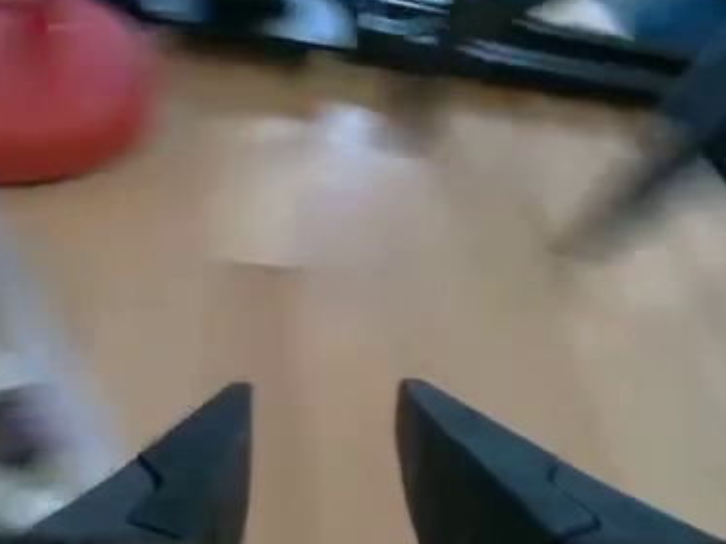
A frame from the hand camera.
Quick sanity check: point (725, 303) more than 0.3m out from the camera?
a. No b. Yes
b
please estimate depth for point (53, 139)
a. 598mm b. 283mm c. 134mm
b
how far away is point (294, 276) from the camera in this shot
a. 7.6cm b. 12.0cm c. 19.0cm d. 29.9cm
d
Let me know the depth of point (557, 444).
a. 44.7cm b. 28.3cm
b
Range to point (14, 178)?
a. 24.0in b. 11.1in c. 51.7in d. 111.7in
b
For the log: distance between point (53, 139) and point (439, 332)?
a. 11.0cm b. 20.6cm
b
